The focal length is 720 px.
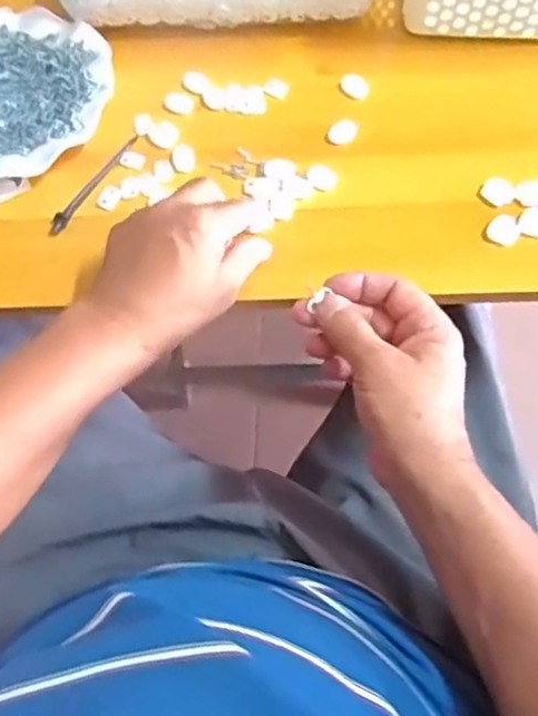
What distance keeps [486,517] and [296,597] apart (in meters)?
0.111

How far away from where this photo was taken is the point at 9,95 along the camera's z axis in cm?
57.0

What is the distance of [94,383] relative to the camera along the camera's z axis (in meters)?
0.412

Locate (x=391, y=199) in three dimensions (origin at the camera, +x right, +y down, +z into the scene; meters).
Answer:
(0.090, -0.117, 0.522)

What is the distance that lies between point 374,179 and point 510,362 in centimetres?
79.3

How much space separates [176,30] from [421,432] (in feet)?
1.390

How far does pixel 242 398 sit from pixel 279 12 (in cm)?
51.9

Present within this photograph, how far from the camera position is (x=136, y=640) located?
13.66 inches

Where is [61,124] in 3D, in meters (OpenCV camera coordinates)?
(-0.161, -0.182, 0.541)

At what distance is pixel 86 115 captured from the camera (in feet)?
1.761

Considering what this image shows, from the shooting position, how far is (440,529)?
15.07 inches

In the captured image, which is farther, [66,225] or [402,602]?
[66,225]

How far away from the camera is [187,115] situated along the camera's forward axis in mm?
563

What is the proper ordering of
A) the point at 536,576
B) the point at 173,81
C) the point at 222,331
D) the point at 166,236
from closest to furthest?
1. the point at 536,576
2. the point at 166,236
3. the point at 173,81
4. the point at 222,331

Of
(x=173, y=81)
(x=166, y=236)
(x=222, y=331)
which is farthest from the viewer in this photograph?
(x=222, y=331)

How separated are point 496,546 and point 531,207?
0.256m

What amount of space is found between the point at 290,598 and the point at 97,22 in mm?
480

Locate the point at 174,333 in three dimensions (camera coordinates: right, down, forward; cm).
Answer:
(-5.7, -1.6, 43.1)

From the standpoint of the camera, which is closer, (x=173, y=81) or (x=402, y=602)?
(x=402, y=602)

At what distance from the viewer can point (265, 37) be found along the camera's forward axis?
0.597 m

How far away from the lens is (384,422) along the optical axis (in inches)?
15.26

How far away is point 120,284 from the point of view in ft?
1.417

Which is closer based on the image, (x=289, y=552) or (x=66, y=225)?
(x=289, y=552)
